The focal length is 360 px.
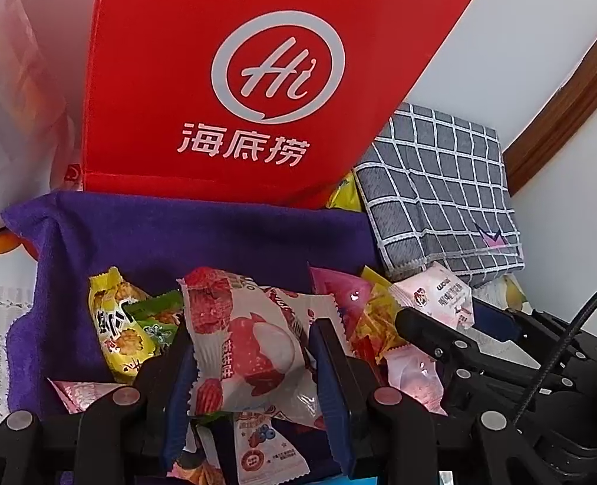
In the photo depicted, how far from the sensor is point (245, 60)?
18.7 centimetres

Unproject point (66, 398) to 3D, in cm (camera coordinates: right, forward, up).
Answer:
(-11.8, 14.7, -8.3)

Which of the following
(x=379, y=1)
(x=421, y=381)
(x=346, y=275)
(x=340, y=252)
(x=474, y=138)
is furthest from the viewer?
(x=474, y=138)

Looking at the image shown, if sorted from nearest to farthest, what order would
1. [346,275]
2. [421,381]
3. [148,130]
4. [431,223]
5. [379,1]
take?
[379,1]
[148,130]
[421,381]
[346,275]
[431,223]

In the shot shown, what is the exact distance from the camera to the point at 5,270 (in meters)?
0.194

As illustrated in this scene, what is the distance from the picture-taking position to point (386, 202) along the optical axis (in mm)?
339

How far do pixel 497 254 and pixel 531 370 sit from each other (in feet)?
1.109

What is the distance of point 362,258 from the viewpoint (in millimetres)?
345

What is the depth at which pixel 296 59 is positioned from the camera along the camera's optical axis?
0.197 meters

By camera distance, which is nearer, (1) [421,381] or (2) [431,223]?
(1) [421,381]

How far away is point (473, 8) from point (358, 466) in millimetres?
443

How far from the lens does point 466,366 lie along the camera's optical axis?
152mm

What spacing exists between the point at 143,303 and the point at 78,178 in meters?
0.155

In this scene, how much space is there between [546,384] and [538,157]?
0.588 metres

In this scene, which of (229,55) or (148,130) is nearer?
(229,55)

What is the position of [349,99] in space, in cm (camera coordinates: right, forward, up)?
(3.7, 23.9, 9.9)

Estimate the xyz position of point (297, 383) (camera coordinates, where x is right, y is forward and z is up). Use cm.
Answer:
(0.0, 10.3, -4.2)

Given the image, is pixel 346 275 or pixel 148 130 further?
pixel 346 275

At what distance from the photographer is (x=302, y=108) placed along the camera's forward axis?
0.759ft

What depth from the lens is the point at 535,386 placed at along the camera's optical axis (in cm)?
12.1

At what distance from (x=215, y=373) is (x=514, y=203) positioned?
28.22 inches

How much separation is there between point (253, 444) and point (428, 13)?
0.938ft

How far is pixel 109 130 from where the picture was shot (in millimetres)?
197
